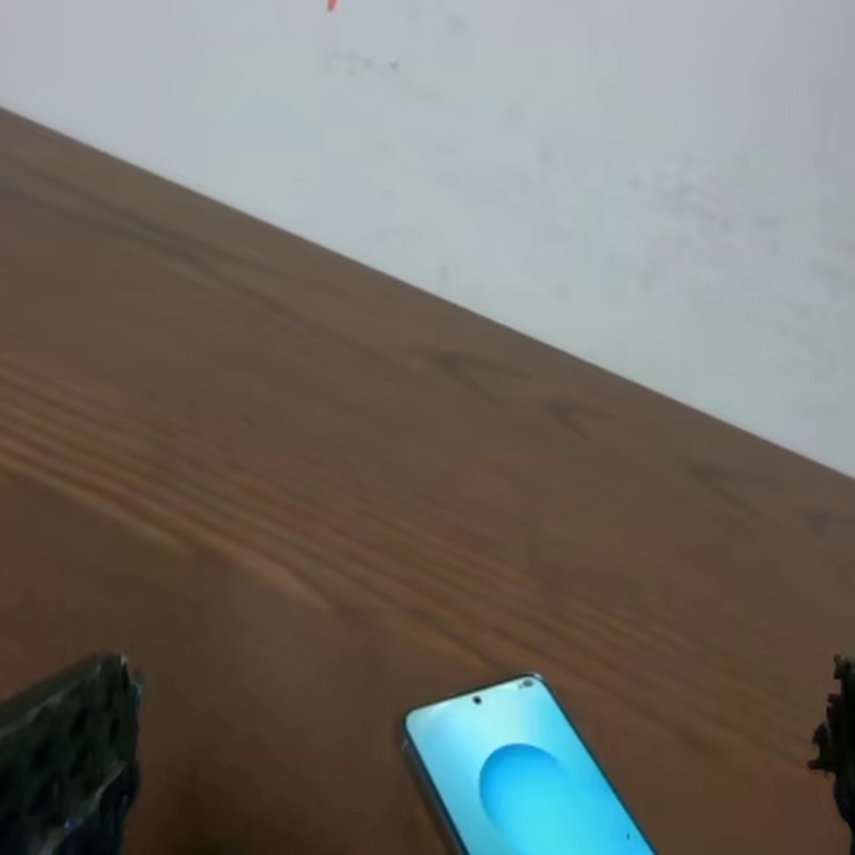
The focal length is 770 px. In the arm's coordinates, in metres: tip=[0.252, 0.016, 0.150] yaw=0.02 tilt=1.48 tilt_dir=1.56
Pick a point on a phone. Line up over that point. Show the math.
Phone: pixel (526, 799)
Going straight down, the gripper lands: below the picture
Offset right in the picture ≈ 0.082 m
Offset up in the picture ≈ 0.099 m
Picture right, in the arm's axes = (cos(yaw), sin(yaw)) = (cos(0.02), sin(0.02)) = (1.000, 0.020)
Picture up, in the arm's axes = (-sin(yaw), cos(yaw)) = (-0.020, 1.000)
Move = offset right × picture right + offset up × picture up = 0.082 × (1.000, 0.020) + 0.099 × (-0.020, 1.000) = (0.080, 0.101) m
New position = tip + move = (0.252, 0.016) + (0.080, 0.101) = (0.332, 0.117) m
Distance to move = √(0.080² + 0.101²) = 0.129 m
Lined up before moving (within 0.02 m)? 0.129 ≥ 0.02, so no
